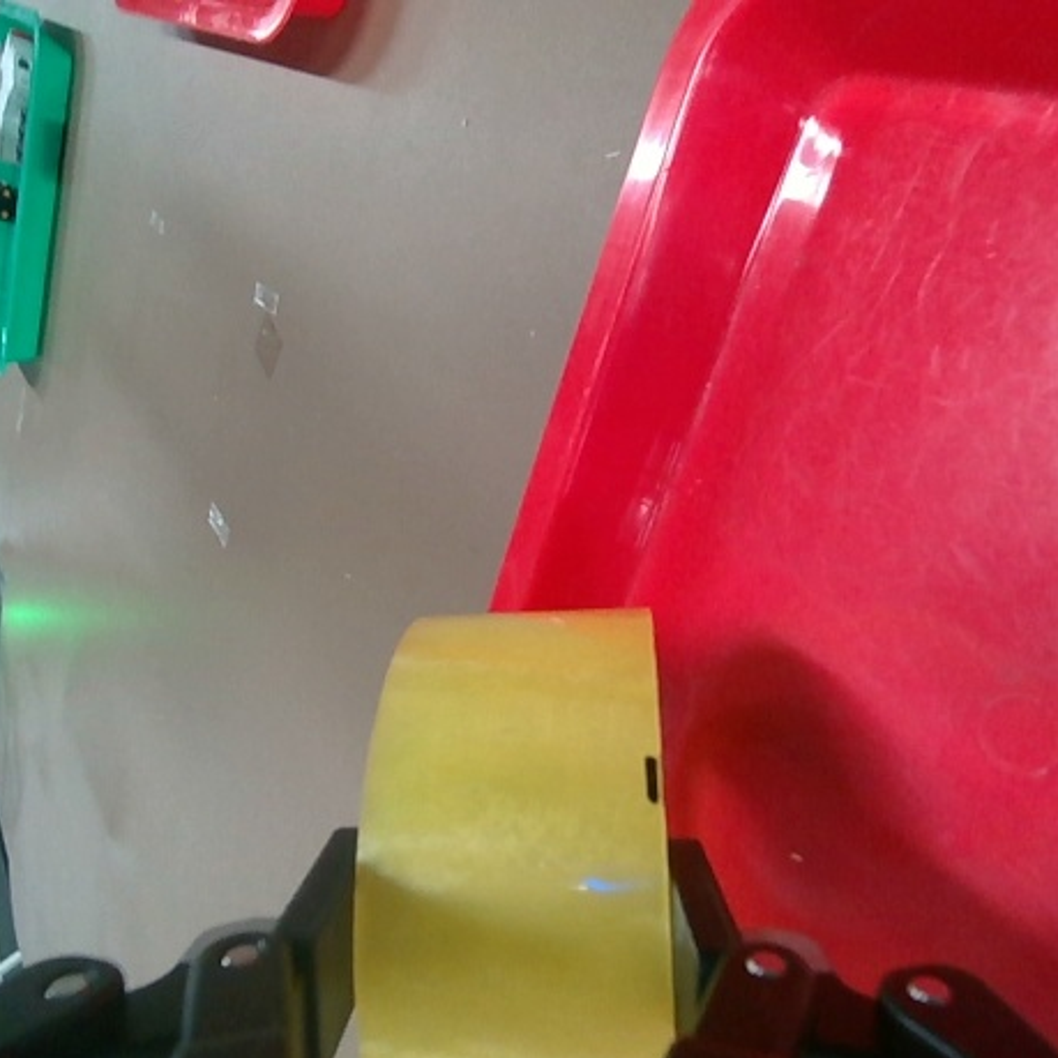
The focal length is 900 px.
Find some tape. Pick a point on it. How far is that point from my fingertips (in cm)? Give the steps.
Where the fingertips would meet: pixel (525, 881), depth: about 16.4 cm
Tape: pixel (515, 881), depth: about 14.1 cm
Forward = object depth - fingertip depth = 14.1 - 16.4 = -2.3 cm
Right of the fingertips: about 0.0 cm
Down from the fingertips: about -0.8 cm
Distance = sqrt(forward^2 + right^2 + down^2) = sqrt((-2.3)^2 + 0.0^2 + (-0.8)^2) = 2.4 cm
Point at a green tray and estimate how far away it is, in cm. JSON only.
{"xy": [17, 344], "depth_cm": 87.0}
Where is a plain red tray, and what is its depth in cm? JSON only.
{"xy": [934, 420], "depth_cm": 18.7}
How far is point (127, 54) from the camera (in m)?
0.660
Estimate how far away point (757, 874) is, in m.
0.219
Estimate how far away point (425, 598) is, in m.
0.339
